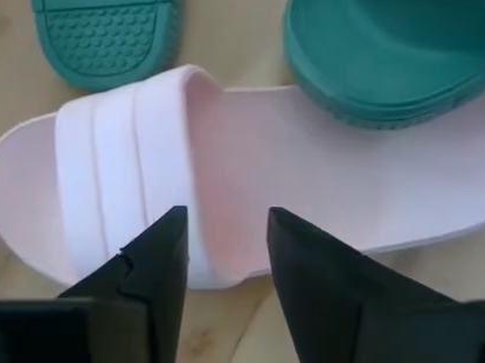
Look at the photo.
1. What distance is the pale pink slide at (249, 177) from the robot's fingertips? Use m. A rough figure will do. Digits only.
0.08
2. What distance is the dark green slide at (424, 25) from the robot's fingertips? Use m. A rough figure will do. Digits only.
0.13
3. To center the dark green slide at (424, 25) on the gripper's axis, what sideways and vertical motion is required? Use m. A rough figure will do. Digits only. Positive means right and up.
(0.09, 0.05)
